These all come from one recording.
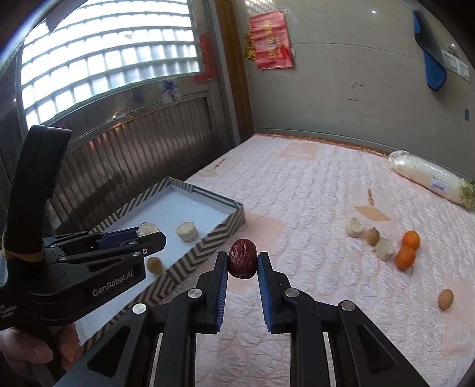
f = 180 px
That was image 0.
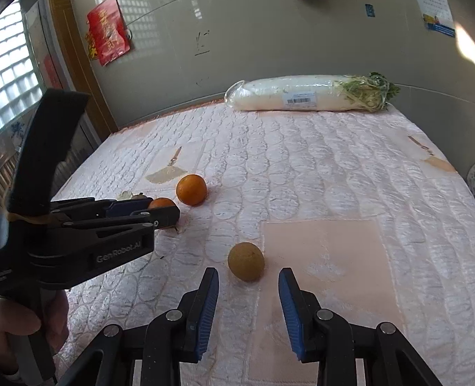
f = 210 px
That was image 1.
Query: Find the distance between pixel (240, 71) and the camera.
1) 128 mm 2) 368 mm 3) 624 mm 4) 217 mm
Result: 3)
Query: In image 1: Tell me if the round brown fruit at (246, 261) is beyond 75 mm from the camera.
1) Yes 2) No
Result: 1)
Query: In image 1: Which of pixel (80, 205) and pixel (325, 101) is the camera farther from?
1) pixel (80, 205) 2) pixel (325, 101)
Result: 2)
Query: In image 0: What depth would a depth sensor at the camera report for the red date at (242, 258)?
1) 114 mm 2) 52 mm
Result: 1)
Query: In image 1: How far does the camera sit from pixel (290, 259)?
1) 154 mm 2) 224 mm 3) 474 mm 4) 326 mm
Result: 1)
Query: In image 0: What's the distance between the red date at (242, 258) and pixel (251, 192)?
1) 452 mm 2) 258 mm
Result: 2)
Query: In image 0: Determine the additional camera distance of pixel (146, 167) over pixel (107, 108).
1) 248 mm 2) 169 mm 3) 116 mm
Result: 2)
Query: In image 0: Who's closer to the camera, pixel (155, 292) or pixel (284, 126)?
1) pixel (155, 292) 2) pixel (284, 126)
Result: 1)
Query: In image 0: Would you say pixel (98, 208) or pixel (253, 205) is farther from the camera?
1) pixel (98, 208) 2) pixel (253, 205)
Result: 1)
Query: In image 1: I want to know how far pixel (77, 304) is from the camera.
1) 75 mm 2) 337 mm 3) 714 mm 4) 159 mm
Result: 4)
